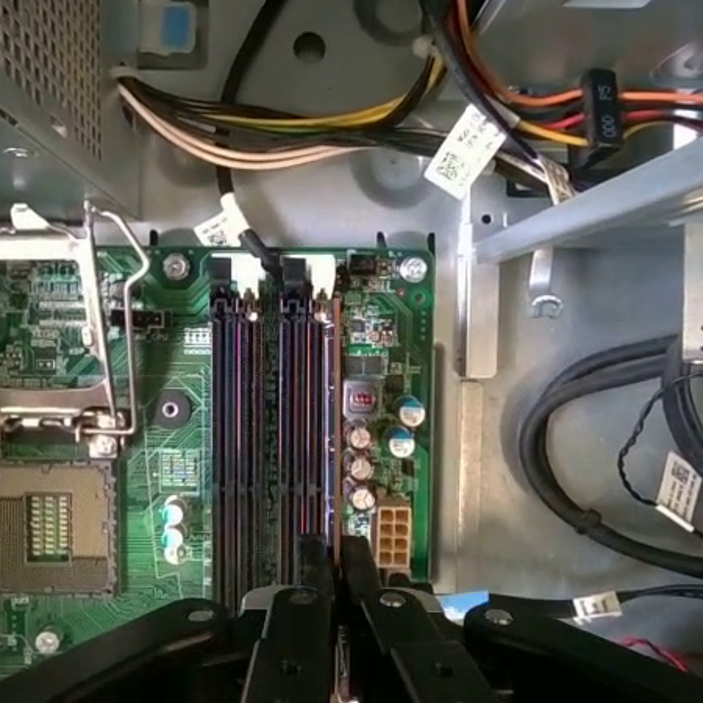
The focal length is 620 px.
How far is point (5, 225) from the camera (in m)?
0.160
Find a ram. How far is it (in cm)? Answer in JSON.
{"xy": [333, 427], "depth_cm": 18.2}
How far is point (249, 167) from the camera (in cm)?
18.5
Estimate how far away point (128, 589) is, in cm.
19.2
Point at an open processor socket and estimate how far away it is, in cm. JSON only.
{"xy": [49, 521], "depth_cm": 18.9}
